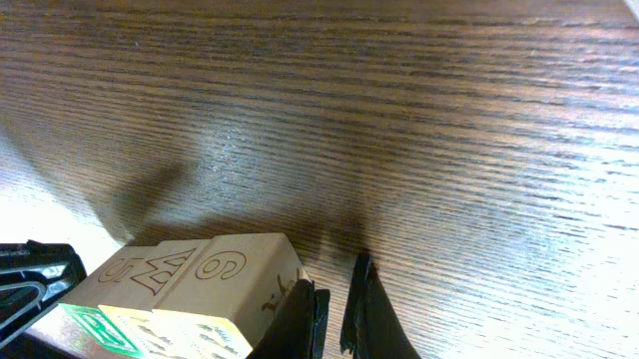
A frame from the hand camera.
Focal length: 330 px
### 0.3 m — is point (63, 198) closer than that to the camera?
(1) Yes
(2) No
1

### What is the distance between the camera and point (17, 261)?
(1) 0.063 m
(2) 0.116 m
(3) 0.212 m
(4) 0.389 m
2

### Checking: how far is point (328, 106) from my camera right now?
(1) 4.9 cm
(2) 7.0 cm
2

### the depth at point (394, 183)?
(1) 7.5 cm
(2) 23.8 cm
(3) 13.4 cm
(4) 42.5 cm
1

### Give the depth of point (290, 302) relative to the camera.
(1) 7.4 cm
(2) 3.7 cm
1

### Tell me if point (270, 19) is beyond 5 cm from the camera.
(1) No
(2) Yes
2

